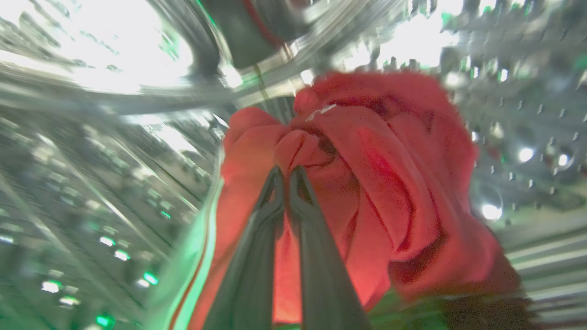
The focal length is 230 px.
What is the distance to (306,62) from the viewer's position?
11.28 inches

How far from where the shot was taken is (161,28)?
234mm

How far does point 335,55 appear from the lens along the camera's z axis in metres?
0.275

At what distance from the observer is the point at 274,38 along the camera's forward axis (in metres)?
0.273

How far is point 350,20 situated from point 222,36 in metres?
0.148

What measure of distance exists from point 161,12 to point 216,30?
0.183 feet

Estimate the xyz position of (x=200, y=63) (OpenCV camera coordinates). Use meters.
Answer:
(-0.111, -0.118, 0.274)

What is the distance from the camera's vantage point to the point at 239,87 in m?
0.293

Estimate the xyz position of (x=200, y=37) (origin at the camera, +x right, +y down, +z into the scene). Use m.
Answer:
(-0.104, -0.139, 0.253)

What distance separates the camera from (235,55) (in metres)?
0.277

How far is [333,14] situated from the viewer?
0.257 metres

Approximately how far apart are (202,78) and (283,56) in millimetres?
106

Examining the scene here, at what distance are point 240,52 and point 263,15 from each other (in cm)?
5.0

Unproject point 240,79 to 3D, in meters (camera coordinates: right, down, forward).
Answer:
(-0.067, -0.104, 0.292)

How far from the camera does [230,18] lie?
0.807ft

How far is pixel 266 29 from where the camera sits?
0.265 m
